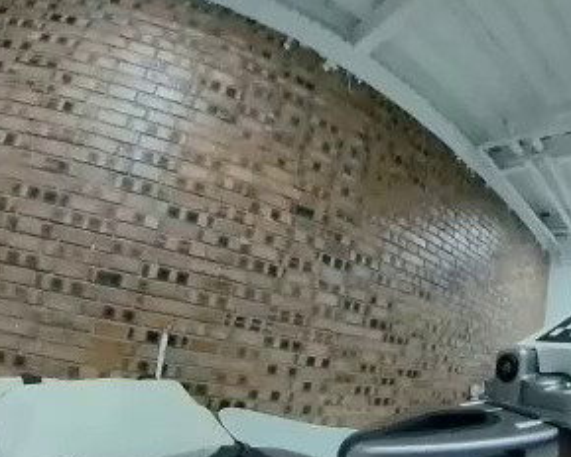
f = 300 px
Q: How far does the point at (363, 207) lie from the point of view of this shot (feet)? A rough figure will do.
A: About 5 feet
Q: I want to know how far the point at (126, 111) is from the camera. (in feet) A rough figure will do.
A: About 3 feet
Q: How far away from the viewer does the point at (501, 223) sit (feet)? A rough figure will do.
A: About 8 feet
